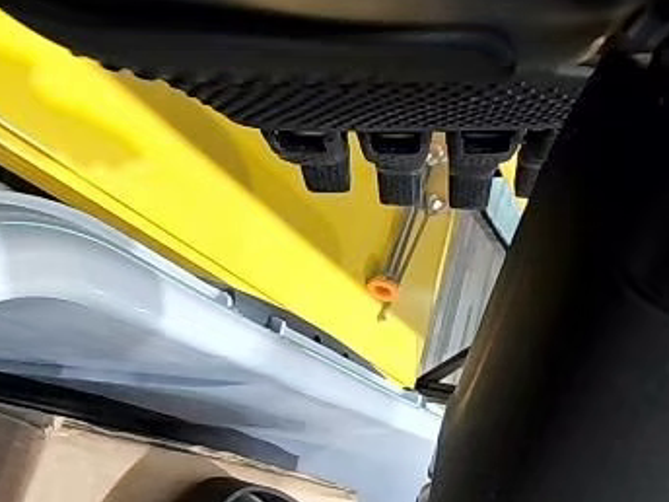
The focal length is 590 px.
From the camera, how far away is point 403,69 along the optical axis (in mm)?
65

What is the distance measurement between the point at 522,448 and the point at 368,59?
0.047m

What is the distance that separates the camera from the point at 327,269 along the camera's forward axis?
0.739 metres

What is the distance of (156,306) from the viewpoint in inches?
7.99

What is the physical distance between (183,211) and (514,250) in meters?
0.540

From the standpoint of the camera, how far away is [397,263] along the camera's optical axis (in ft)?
2.785

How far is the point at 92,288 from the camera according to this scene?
190mm

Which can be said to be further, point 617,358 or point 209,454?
point 209,454

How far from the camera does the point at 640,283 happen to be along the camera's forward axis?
5.2cm

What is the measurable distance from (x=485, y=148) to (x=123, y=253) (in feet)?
0.418

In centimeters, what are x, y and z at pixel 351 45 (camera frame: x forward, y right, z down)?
(6.2, 0.2, -2.1)

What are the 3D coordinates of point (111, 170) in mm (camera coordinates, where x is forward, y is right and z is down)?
(530, -180, -67)

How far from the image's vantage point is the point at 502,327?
0.222ft

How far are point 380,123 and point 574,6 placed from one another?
4.4 cm

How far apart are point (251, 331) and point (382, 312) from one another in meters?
0.613

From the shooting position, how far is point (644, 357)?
54mm

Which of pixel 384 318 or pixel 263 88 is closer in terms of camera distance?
pixel 263 88

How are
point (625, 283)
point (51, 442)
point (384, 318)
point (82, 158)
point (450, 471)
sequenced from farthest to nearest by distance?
point (384, 318), point (82, 158), point (51, 442), point (450, 471), point (625, 283)

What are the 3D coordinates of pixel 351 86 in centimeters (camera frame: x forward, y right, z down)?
(7.9, 0.2, -2.2)

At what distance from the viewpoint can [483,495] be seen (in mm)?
73

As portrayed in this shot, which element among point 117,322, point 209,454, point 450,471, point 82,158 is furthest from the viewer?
point 82,158

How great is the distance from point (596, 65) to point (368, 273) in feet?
2.456
